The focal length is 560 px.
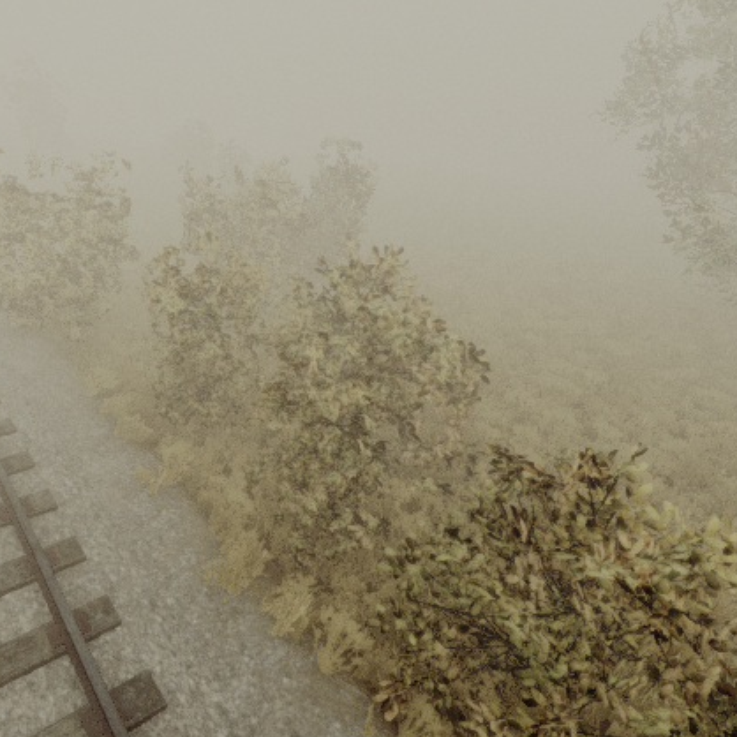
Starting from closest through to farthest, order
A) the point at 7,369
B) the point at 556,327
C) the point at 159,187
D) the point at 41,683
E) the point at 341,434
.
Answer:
the point at 41,683 → the point at 341,434 → the point at 7,369 → the point at 556,327 → the point at 159,187

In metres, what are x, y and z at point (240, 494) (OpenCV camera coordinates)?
(-1.87, 1.77, 8.25)

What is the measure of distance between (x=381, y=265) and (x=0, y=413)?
672 cm

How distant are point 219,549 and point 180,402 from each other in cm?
345

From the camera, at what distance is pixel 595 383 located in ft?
46.9

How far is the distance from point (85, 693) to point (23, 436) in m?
4.59

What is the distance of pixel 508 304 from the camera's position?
18782 millimetres

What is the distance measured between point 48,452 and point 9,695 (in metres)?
3.82

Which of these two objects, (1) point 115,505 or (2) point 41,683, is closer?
(2) point 41,683

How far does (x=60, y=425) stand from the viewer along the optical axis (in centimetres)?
905

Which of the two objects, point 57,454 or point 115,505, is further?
point 57,454

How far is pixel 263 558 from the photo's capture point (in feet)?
25.0

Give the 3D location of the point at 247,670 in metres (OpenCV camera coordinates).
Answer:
(-1.26, 3.01, 6.05)

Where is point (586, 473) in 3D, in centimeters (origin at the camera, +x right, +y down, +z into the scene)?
(174, 81, 507)

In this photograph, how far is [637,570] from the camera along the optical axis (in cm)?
482

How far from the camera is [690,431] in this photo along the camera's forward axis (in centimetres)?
1286

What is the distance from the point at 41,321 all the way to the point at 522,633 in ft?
36.8

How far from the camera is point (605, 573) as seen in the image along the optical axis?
4.41m

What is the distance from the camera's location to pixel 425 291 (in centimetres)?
1820

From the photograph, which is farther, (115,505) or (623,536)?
(115,505)

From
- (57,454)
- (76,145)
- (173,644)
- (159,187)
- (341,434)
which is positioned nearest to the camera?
(173,644)
